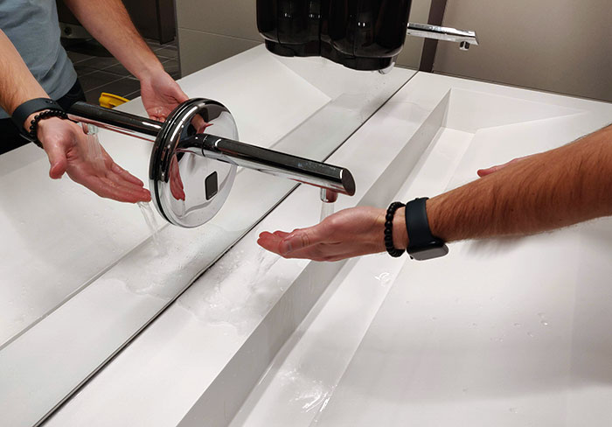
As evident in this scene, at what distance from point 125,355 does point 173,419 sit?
0.39 feet

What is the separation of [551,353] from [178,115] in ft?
1.96

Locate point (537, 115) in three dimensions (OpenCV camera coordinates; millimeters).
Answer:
(628, -265, 1381)

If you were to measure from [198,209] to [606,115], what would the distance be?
119 centimetres

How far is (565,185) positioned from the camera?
0.58 meters

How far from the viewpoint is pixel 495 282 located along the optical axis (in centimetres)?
87

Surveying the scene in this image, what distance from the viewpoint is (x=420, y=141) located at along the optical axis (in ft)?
4.12

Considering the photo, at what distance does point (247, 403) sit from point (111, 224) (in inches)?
11.7

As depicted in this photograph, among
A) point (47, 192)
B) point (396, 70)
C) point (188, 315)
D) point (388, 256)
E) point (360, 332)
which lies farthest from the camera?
point (396, 70)

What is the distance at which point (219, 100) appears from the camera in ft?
2.41

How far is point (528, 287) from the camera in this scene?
2.76 ft

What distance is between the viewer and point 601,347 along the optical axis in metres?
0.72

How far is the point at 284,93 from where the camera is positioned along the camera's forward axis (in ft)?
2.91

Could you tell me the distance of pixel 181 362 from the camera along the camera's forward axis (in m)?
0.62

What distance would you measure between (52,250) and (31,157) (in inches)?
3.8

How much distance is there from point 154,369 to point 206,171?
25cm

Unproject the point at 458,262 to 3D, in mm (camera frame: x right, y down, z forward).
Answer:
(279, 89, 930)

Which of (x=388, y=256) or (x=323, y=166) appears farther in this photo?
(x=388, y=256)

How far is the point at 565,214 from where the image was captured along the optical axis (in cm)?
59

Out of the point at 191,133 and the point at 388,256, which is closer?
the point at 191,133

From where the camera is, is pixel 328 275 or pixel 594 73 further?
pixel 594 73

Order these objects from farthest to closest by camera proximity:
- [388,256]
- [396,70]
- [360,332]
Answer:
[396,70]
[388,256]
[360,332]

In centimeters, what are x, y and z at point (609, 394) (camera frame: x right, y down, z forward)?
(38, 23, 64)
